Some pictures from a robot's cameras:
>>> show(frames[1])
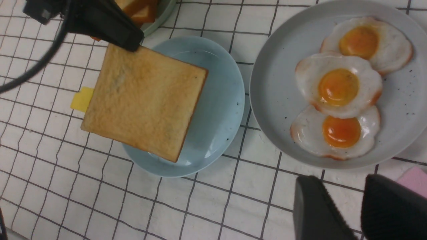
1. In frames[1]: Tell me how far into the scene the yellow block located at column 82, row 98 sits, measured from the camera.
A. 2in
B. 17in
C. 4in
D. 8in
B
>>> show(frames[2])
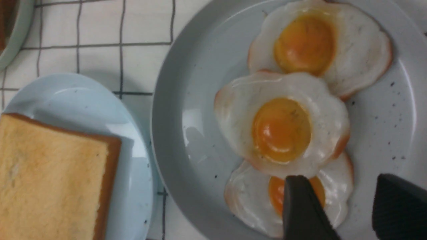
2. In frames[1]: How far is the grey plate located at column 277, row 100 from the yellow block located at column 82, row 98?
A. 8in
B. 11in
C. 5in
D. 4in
B
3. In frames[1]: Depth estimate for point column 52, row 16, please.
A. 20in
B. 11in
B
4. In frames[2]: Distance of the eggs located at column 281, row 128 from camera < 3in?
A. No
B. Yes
A
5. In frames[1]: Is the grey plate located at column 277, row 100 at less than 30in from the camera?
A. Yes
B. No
A
